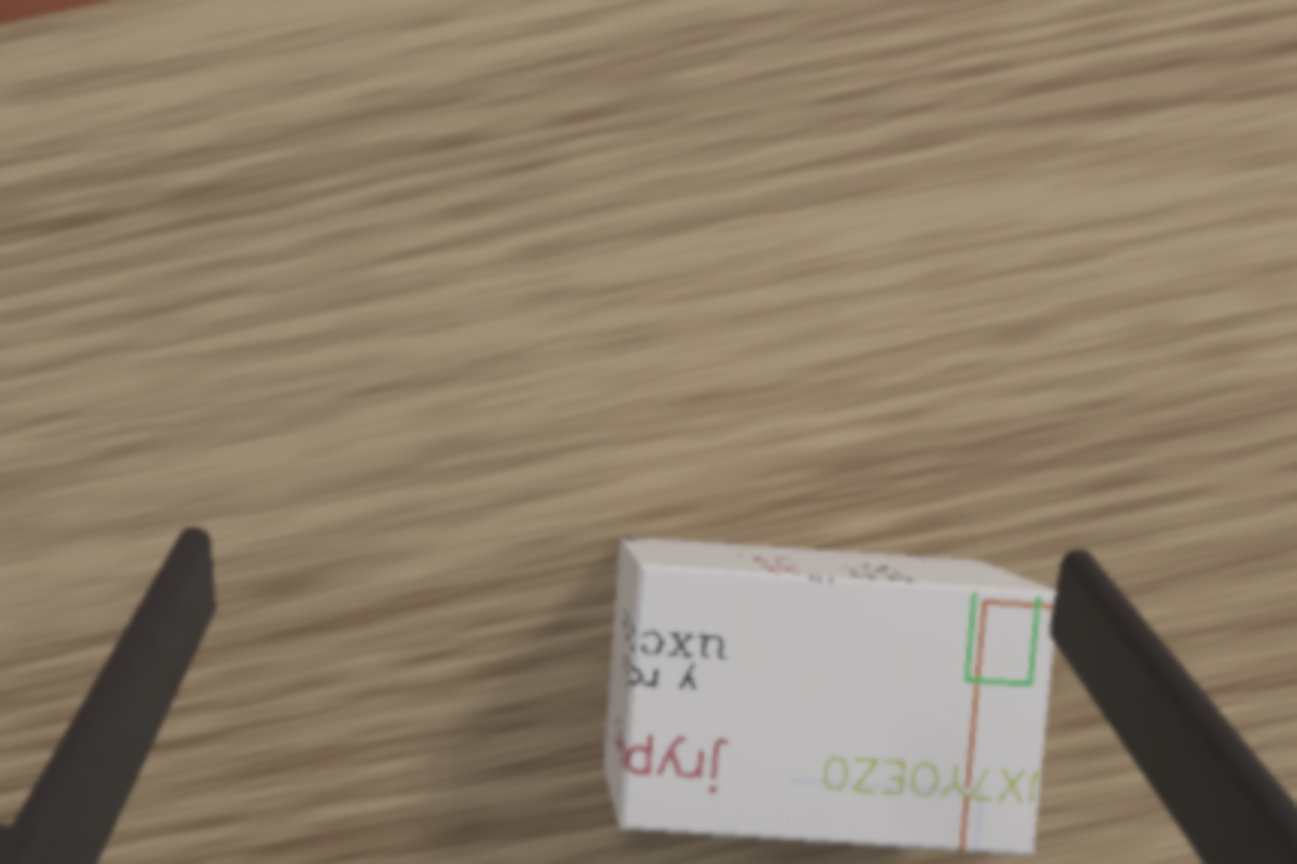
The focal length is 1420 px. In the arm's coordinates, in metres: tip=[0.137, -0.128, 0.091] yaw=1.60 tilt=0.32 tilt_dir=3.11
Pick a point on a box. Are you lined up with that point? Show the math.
Box: at (826, 696)
Where the gripper would land: (572, 482)
Gap right in the picture: about 0.041 m
Gap up in the picture: about -0.032 m
Picture right, in the arm's axes = (cos(yaw), sin(yaw)) = (cos(1.60), sin(1.60)) = (-0.029, 1.000)
Picture up, in the arm's axes = (-sin(yaw), cos(yaw)) = (-1.000, -0.029)
Move = gap right * picture right + gap up * picture up = 0.041 * (-0.029, 1.000) + (-0.032) * (-1.000, -0.029) = (0.031, 0.042) m
Goal = tip + move = (0.137, -0.128) + (0.031, 0.042) = (0.168, -0.086) m
Length of the move = sqrt(0.031^2 + 0.042^2) = 0.052 m
Lined up (within 0.02 m)? 0.052 >= 0.02, so no
